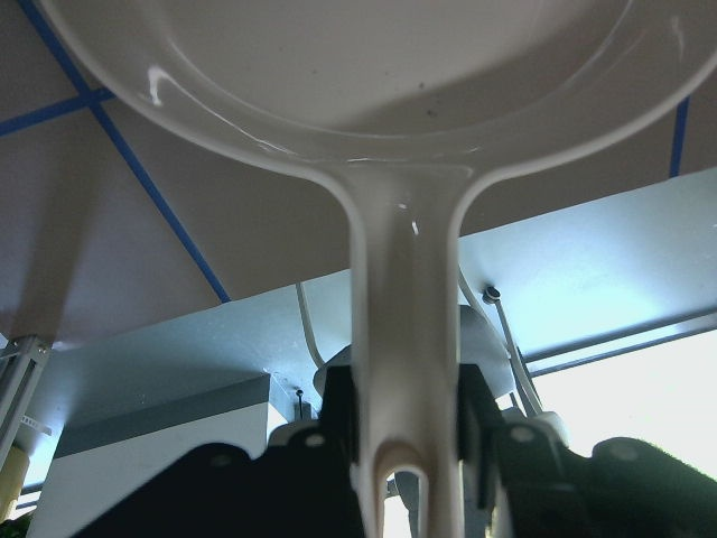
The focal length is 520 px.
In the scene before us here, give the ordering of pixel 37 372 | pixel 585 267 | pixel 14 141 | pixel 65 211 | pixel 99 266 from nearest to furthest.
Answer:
pixel 14 141
pixel 65 211
pixel 99 266
pixel 37 372
pixel 585 267

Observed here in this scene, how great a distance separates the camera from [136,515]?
0.087m

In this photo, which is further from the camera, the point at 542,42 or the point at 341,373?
the point at 542,42

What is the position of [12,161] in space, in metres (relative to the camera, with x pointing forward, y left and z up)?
(0.431, 0.293, 0.087)

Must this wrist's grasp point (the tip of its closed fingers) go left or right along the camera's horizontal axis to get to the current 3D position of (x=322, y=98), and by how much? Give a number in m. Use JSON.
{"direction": "left", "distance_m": 0.028}

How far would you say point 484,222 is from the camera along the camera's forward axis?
1.721ft

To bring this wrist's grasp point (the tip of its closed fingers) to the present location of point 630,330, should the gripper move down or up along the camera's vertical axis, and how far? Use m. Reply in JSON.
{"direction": "down", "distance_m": 0.211}

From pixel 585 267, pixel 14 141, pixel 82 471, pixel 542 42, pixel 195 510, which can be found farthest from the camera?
pixel 82 471

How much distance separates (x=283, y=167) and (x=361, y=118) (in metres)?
0.055

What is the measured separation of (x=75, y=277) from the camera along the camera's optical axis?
51.8 centimetres

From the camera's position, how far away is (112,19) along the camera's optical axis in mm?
165

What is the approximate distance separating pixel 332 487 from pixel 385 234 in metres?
0.079

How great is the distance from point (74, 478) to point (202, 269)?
185.9 centimetres

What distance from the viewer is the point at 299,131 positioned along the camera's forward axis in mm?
192

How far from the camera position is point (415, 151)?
0.179 m

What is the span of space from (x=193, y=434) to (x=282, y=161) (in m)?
2.034

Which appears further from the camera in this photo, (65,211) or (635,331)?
(635,331)

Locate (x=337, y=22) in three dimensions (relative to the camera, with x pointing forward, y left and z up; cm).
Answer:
(18.7, 1.1, 8.7)

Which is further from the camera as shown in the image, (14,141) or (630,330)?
(630,330)

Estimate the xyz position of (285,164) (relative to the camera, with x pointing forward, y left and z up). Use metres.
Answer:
(0.152, 0.024, 0.030)

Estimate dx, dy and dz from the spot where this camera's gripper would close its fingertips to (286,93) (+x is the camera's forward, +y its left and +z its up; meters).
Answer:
(0.033, 0.041, 0.102)

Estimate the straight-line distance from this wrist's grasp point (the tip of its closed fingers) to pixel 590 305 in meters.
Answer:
1.981

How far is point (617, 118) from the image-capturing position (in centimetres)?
15.3

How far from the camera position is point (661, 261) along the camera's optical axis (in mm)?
1839

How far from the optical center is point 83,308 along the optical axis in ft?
1.792

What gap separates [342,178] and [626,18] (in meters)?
0.120
